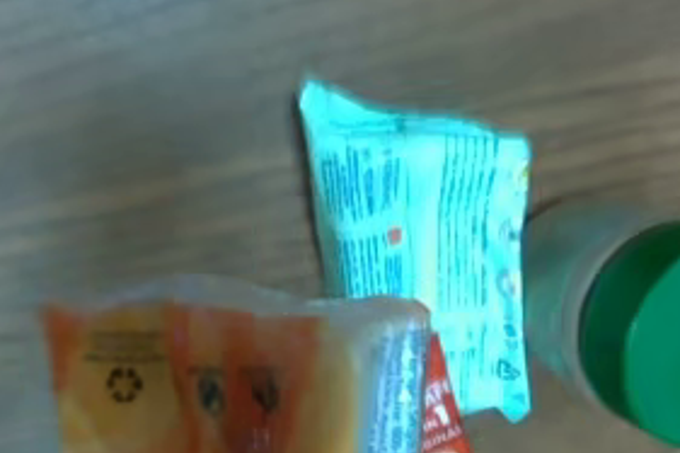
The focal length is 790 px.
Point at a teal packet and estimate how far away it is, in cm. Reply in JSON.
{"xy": [417, 175], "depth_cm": 25.0}
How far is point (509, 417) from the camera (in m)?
0.303
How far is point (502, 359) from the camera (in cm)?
28.8
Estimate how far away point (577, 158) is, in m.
0.295
